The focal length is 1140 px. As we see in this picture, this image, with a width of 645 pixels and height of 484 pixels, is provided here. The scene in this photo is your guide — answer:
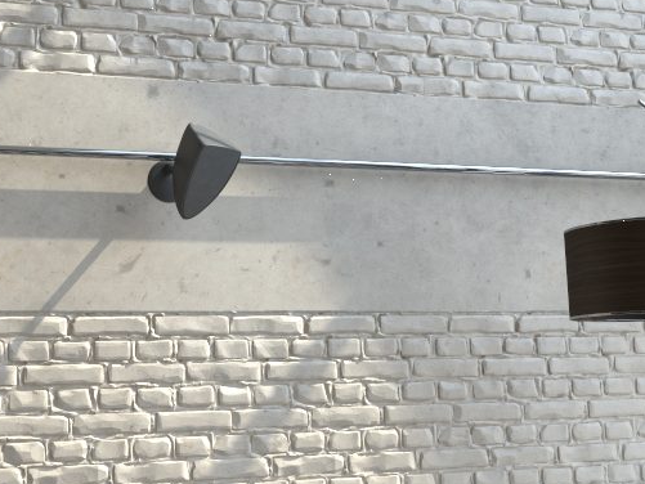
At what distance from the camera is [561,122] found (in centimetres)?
438

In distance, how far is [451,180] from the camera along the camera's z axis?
4.16 metres

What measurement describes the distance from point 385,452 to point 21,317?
4.33 ft

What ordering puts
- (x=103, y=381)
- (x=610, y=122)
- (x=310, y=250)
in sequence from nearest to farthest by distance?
(x=103, y=381)
(x=310, y=250)
(x=610, y=122)

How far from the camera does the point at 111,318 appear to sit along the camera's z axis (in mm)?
3609

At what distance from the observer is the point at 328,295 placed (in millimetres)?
3918

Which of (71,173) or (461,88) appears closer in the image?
(71,173)

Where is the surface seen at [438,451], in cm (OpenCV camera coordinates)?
(39, 72, 401)

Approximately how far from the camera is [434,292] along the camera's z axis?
4.08 meters

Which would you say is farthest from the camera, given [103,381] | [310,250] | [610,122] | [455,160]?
[610,122]

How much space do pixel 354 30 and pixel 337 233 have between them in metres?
0.74

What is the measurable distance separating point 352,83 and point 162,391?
128cm

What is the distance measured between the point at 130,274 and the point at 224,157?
1.65ft

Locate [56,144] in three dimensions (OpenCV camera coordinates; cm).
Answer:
(-86, -31, 361)

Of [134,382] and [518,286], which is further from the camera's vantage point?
[518,286]

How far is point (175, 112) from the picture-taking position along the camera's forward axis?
3782 millimetres

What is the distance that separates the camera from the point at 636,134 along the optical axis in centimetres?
451

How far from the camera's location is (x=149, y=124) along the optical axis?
374 centimetres

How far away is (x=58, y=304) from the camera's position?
3546 millimetres

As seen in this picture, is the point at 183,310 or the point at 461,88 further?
the point at 461,88

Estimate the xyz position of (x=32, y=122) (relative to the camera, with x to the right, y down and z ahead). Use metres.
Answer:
(-0.93, -0.38, 3.58)

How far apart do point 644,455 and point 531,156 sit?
3.83ft

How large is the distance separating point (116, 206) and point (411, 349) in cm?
114
